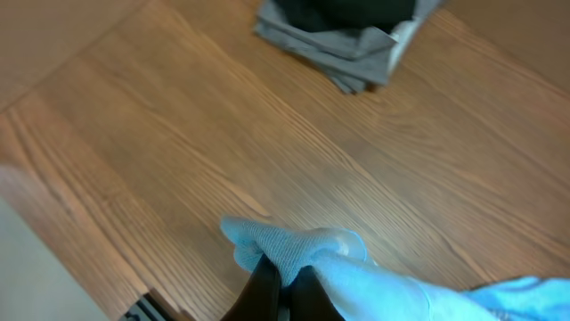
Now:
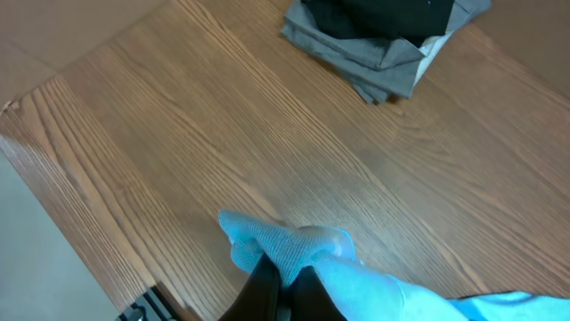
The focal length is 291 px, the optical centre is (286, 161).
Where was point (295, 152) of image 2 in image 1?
[278, 148]
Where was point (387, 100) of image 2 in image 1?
[365, 89]
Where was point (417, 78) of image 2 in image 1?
[391, 65]
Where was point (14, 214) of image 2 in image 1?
out of view
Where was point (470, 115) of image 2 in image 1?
[447, 97]
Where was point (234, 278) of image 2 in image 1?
[228, 279]
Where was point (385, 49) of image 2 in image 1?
[357, 38]
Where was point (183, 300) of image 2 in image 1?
[177, 304]
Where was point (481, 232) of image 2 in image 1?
[467, 210]
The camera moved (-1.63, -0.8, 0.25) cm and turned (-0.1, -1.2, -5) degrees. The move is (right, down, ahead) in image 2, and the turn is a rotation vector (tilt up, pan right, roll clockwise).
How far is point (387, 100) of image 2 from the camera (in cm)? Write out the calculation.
Same point in image 1: (365, 89)
Lens distortion: small
Without the rotation = (365, 89) rotated by (0.1, 1.2, 5) degrees = (378, 95)
Parallax in x = 378 - 387 = -9 px, too small to triangulate
Depth by eye ~ 51.7 cm
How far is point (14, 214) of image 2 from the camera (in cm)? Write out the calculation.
Same point in image 1: out of view, so can't triangulate
Depth by eye ~ 44.0 cm
